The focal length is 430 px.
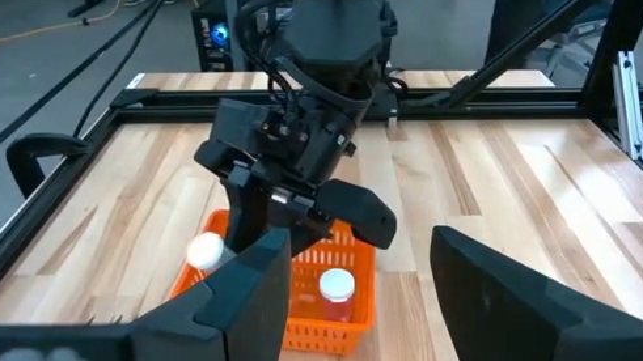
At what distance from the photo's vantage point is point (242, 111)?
11.42 inches

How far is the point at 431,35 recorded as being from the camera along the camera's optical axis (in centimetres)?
317.5

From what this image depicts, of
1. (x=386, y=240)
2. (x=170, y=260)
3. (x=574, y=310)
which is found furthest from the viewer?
(x=170, y=260)

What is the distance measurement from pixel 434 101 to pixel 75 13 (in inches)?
165.17

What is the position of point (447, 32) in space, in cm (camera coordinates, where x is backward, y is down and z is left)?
(-325.3, -115.6, -97.7)

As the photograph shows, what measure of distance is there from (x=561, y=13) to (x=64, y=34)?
13.059 feet

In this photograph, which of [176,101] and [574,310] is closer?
[574,310]

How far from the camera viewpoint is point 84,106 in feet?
8.16

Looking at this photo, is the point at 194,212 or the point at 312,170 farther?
the point at 194,212

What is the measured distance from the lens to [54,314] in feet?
1.24

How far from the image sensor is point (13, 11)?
155.31 inches

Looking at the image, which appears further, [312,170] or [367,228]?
[312,170]

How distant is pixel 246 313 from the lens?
7.0 cm

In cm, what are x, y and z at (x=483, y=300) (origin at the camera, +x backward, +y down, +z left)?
(-7.7, 2.2, -3.0)

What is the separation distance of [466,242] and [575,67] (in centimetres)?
297.5

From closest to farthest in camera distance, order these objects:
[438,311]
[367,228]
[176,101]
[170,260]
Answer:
[367,228]
[438,311]
[170,260]
[176,101]

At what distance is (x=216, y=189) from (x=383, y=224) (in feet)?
0.93

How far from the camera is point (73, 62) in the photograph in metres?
3.04

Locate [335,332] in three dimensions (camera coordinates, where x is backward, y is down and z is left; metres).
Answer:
(-0.310, 0.111, -0.011)

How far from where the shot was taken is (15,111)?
2.46 metres

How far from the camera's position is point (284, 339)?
13.05 inches

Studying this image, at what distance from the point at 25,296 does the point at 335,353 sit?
0.29 metres

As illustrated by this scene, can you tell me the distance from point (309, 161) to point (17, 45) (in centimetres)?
398.4
